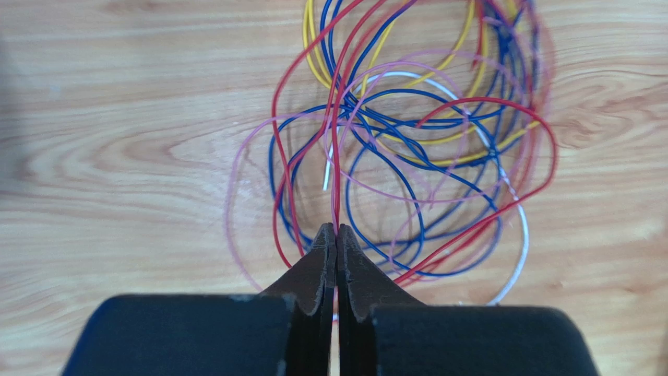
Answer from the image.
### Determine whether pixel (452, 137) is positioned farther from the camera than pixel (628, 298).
No

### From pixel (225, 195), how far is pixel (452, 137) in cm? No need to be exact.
Somewhere around 13cm.

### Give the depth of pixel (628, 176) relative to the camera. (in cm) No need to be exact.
Estimated at 20cm.

